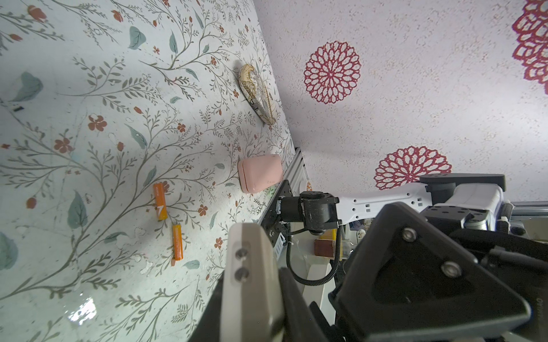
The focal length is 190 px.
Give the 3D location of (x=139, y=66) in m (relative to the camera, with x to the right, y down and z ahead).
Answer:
(-0.150, -0.123, 0.245)

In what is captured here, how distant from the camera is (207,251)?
30.1 cm

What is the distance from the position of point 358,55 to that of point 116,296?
0.723m

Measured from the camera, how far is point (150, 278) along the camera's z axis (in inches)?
8.85

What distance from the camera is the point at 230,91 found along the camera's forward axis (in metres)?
0.409

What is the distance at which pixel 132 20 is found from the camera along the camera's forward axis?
0.243 metres

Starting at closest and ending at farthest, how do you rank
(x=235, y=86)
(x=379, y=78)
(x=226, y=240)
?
1. (x=226, y=240)
2. (x=235, y=86)
3. (x=379, y=78)

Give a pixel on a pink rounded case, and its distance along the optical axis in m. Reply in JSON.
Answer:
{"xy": [260, 173], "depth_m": 0.413}

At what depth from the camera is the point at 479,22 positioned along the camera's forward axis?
1.465 ft

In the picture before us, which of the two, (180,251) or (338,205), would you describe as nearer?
(180,251)

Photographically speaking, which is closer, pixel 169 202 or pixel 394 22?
pixel 169 202

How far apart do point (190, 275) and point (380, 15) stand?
2.340 ft

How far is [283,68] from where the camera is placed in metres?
0.661

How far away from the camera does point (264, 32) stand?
0.635 meters

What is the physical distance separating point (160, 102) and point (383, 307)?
29.7 cm

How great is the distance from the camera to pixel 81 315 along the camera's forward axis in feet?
0.560

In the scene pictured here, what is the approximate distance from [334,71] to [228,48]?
0.363 m

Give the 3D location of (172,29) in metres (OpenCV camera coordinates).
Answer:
(-0.131, -0.203, 0.297)
